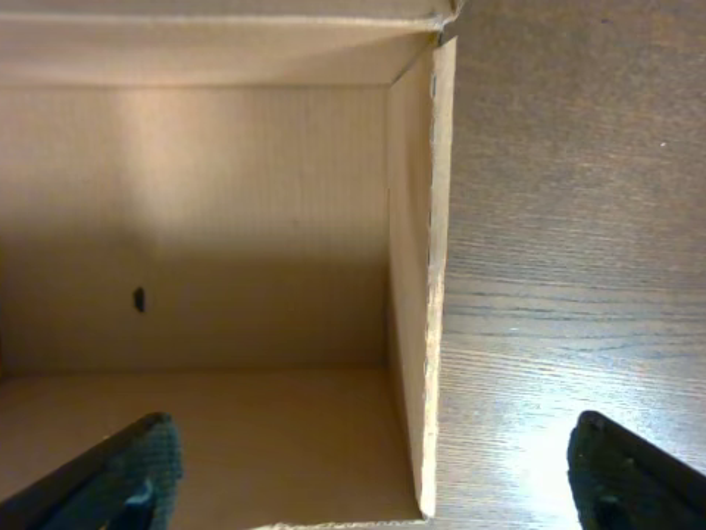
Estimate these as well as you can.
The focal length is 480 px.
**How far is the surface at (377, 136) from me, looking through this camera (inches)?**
8.2in

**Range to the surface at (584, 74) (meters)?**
0.202m

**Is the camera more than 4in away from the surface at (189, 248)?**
yes

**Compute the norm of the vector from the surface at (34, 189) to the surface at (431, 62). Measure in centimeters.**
19.4cm

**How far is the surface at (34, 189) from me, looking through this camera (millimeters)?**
215mm

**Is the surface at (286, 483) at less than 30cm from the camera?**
yes

